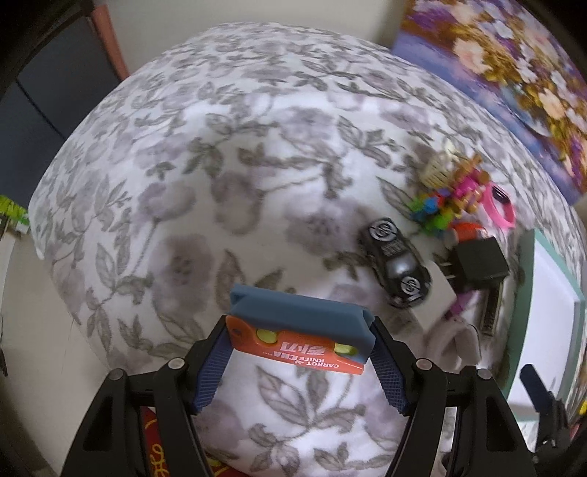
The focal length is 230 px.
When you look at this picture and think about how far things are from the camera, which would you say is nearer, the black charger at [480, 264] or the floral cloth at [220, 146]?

The black charger is closest.

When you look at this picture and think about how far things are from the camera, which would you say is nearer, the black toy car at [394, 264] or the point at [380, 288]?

The black toy car at [394, 264] is closest.

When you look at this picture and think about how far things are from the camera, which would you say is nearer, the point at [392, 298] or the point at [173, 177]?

The point at [392, 298] is closest.

